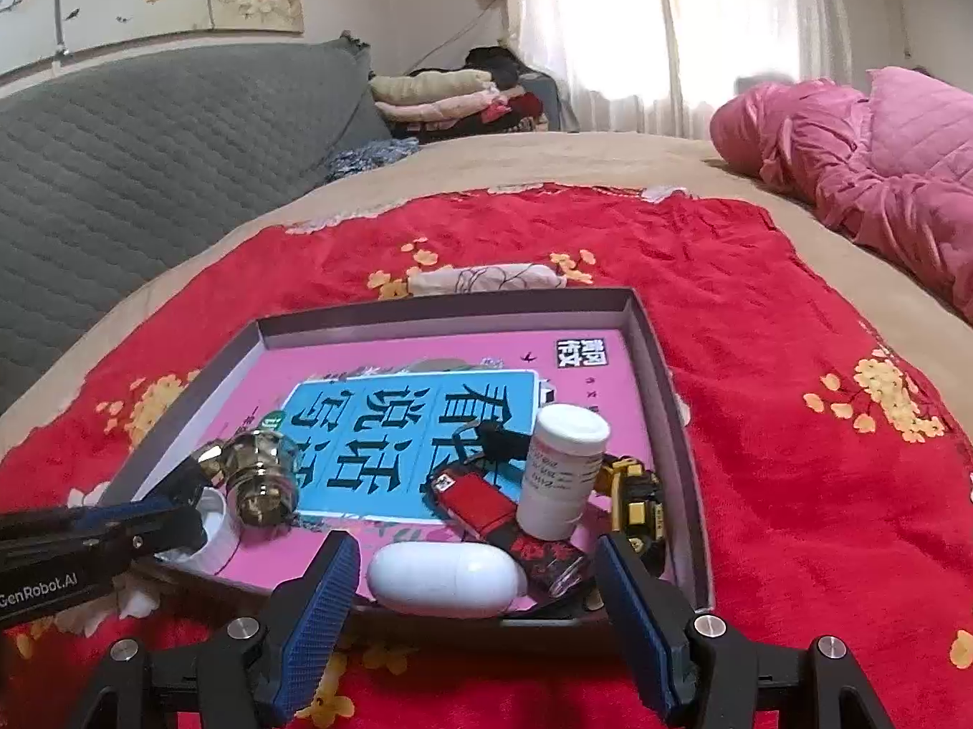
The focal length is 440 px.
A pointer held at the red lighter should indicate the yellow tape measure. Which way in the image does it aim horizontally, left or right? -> right
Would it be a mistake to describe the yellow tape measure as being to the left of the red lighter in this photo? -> yes
